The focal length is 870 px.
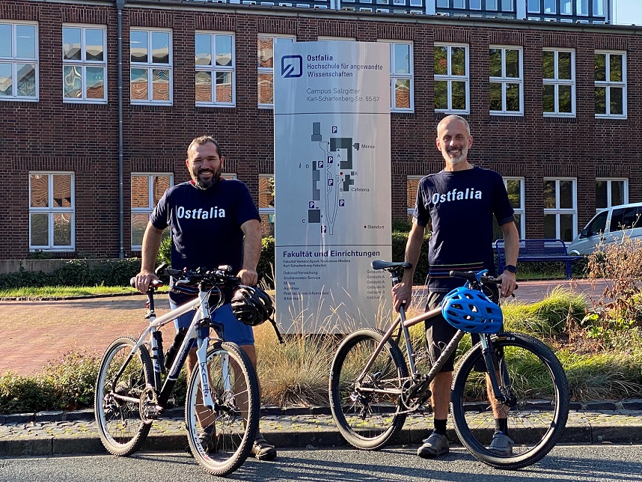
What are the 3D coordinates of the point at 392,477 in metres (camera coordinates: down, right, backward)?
(1.35, 0.41, -4.99)

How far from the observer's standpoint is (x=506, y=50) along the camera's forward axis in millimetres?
24953

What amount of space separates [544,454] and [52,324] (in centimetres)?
840

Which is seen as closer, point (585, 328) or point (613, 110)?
point (585, 328)

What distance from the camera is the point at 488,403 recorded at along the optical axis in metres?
5.30

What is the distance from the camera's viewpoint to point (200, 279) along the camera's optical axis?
513cm

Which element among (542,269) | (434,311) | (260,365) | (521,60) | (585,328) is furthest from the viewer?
(521,60)

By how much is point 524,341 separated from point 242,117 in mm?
18773

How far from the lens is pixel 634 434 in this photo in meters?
5.92

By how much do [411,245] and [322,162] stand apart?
9.76 feet

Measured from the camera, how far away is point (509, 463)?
4.92 meters

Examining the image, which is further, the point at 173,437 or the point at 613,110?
the point at 613,110

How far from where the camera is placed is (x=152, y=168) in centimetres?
2227

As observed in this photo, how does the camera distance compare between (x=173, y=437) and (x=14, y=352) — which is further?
(x=14, y=352)

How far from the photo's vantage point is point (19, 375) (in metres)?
7.30

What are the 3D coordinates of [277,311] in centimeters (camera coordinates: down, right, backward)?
(68, -41, -838)

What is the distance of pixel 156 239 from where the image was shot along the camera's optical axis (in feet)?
19.3

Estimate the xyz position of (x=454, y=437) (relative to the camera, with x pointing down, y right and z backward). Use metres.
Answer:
(1.34, 0.91, -5.96)

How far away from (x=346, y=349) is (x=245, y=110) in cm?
1783

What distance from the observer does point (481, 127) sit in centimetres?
2453

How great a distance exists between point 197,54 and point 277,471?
62.3ft

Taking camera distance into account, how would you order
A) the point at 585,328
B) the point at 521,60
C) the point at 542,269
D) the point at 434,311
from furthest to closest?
the point at 521,60 → the point at 542,269 → the point at 585,328 → the point at 434,311

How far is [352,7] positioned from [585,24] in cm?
1163
